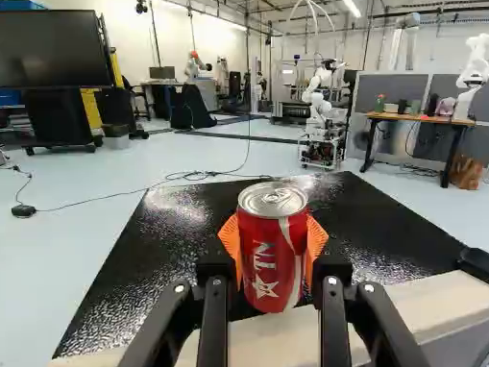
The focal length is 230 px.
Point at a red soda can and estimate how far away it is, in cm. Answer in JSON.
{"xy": [272, 208], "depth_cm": 17.0}
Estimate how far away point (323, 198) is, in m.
0.451
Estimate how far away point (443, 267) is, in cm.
27.9
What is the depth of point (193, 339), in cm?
19.4
